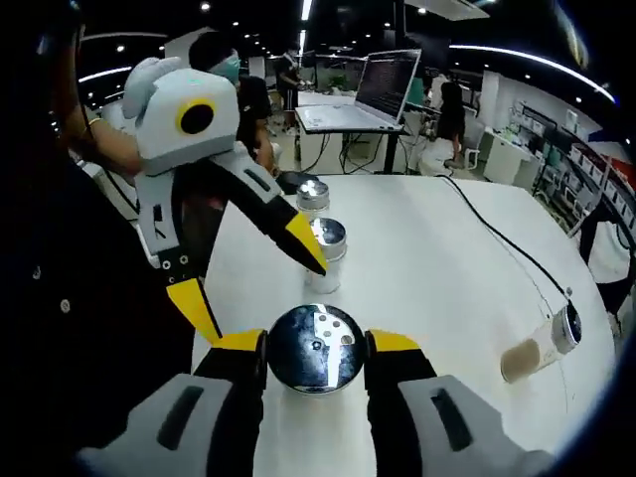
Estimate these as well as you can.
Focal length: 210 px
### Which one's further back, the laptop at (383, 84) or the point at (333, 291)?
the laptop at (383, 84)

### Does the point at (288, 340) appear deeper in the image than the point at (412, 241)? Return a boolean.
false

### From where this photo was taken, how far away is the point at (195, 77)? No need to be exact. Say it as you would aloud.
eight centimetres

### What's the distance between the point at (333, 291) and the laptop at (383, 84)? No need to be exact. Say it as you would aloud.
sixty-two centimetres

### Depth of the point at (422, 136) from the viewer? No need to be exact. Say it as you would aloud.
one hundred sixty centimetres

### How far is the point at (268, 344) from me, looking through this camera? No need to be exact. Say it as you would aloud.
ten centimetres

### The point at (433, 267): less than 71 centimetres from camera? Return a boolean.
true

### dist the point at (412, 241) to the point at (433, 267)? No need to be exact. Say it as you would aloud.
six centimetres

